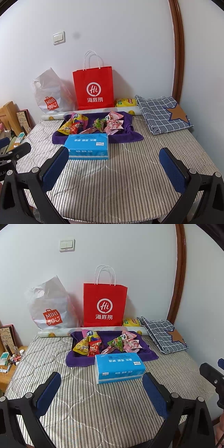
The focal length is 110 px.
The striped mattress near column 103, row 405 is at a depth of 246 mm.
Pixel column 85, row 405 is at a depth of 234 mm.
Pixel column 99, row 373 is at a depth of 282 mm.
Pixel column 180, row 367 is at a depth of 419 mm.
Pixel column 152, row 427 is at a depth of 188 mm.
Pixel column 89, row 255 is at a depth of 472 mm.
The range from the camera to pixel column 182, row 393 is 288 mm.
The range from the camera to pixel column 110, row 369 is 296 mm.
